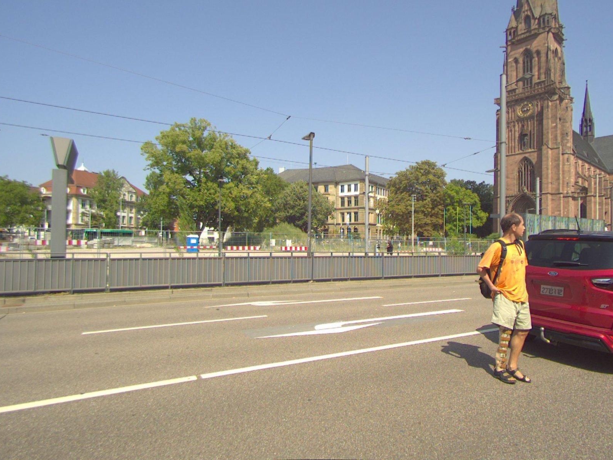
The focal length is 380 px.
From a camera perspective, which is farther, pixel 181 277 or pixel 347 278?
pixel 347 278

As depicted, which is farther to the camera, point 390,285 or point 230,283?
point 390,285

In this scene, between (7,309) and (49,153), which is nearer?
(7,309)

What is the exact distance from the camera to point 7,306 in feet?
26.5

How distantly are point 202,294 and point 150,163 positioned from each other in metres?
57.7

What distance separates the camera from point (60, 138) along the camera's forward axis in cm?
924

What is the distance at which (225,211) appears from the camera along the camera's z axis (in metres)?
73.1

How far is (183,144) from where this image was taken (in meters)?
57.9

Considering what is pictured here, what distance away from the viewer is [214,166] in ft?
207

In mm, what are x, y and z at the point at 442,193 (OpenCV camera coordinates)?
(28019, -7177, 76433)

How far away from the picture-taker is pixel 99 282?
9397 mm

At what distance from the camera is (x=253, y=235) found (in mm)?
77073

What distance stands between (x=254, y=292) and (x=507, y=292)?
759 cm

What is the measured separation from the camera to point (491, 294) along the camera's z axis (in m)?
3.91

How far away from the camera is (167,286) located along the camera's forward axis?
9.96 m

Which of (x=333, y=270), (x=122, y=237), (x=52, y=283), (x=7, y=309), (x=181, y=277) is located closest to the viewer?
(x=7, y=309)

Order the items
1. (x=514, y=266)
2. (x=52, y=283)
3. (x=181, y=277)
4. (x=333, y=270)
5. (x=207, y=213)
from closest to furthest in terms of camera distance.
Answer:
1. (x=514, y=266)
2. (x=52, y=283)
3. (x=181, y=277)
4. (x=333, y=270)
5. (x=207, y=213)

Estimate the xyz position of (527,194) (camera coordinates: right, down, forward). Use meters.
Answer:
(46.63, -7.17, 77.57)

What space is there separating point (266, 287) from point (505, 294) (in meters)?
7.73

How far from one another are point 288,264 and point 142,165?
57195mm

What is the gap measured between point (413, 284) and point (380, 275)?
1196mm

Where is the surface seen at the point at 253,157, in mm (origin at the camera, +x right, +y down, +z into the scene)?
(-10031, -13366, 72979)

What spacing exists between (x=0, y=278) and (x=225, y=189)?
2126 inches
